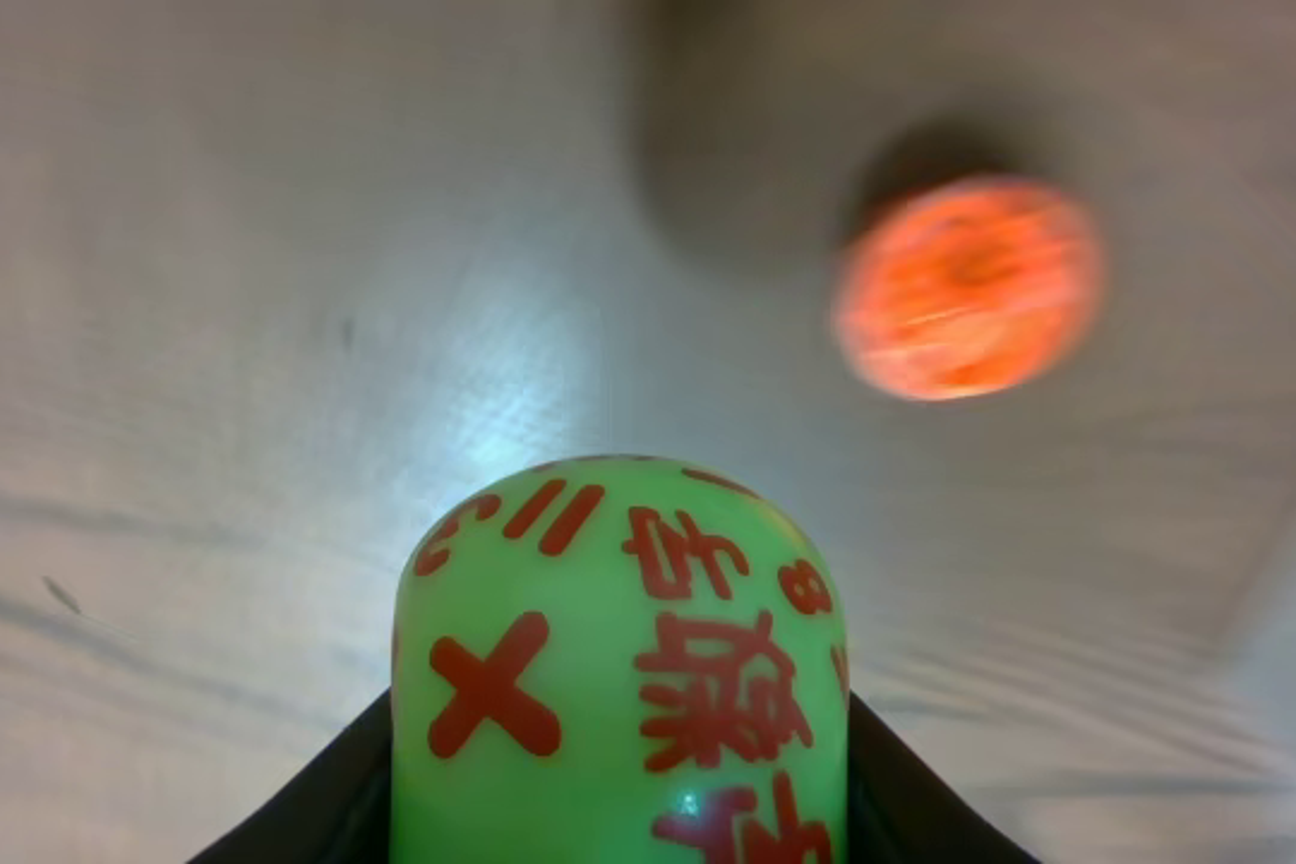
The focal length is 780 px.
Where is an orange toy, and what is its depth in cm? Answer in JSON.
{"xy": [970, 291], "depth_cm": 18.3}
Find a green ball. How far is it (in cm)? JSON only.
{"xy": [618, 632], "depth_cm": 6.9}
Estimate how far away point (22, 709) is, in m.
0.287
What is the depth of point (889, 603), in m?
0.250
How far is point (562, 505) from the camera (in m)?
0.079
